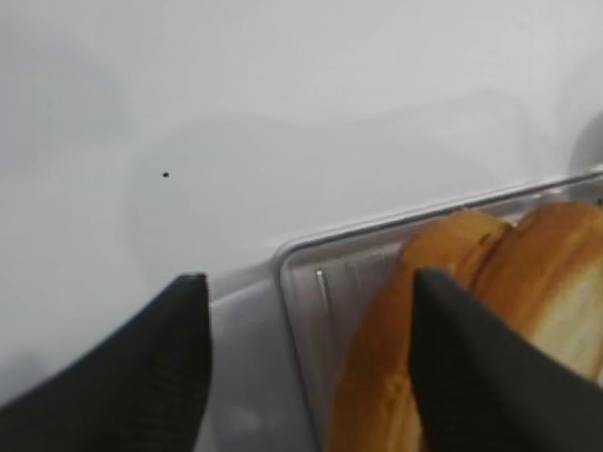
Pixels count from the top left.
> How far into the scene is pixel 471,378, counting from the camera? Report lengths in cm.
8.7 centimetres.
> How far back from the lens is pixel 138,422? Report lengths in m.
0.075 metres.
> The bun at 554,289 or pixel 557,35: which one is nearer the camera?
The bun at 554,289.
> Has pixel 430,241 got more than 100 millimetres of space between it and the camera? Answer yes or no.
Yes.
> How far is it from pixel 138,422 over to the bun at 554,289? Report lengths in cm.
12.4 centimetres.
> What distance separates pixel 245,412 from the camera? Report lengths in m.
0.221 metres.
